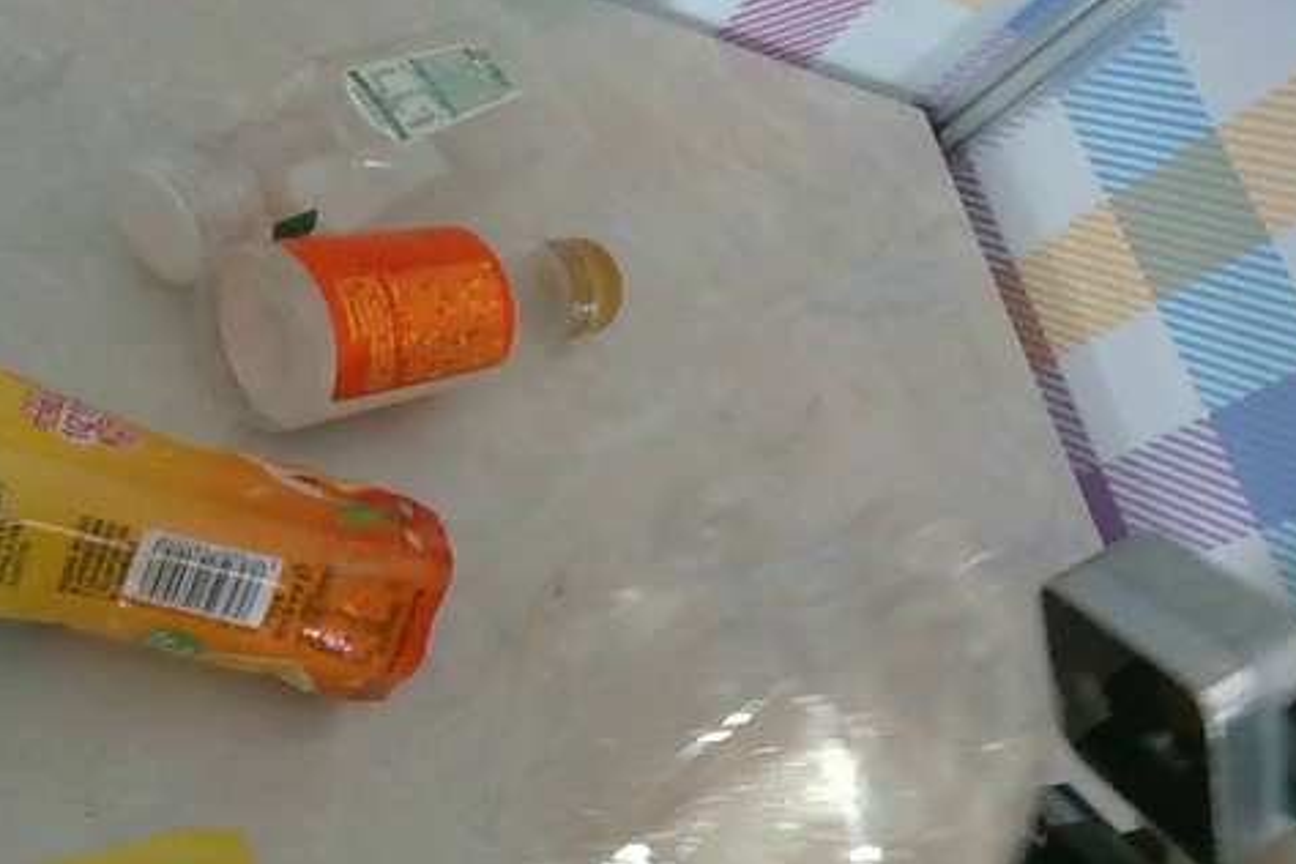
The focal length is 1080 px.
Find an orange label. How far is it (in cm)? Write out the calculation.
Location: (419, 299)
Edge pixels: (388, 232), (421, 382)
Apparent size = √((421 - 388)² + (382 - 232)²) = 154 px
Real size ≈ 5.0 cm
Distance from the camera = focal length · real size / apparent size = 1080 · 5.0 / 154 = 35.1 cm
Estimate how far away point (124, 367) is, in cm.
33.3
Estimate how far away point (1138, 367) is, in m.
0.776
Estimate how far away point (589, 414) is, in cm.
45.8
